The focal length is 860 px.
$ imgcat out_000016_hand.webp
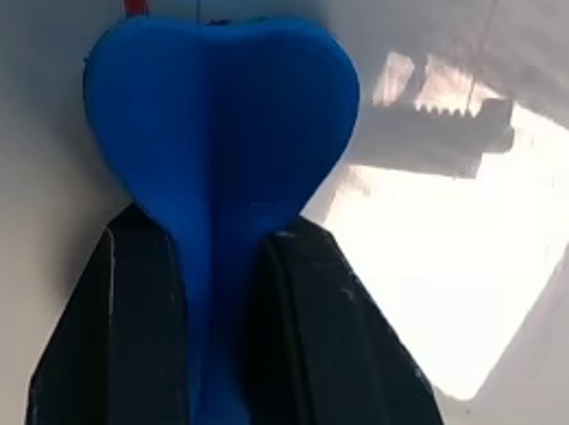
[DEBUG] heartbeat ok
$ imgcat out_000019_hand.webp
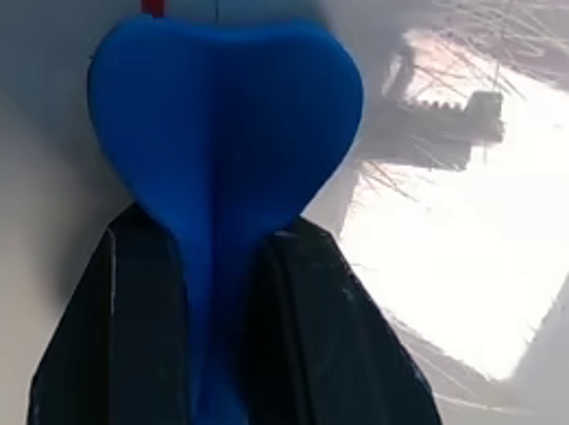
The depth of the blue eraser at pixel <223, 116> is 4 inches.
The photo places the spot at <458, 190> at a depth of 6 inches.
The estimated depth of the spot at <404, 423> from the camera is 4 inches.
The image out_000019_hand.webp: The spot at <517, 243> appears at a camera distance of 6 inches.
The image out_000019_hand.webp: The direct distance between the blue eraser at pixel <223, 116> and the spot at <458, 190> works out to 2 inches.
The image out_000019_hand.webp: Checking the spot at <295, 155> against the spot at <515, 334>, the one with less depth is the spot at <295, 155>.
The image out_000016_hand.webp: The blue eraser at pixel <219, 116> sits 4 inches from the camera.
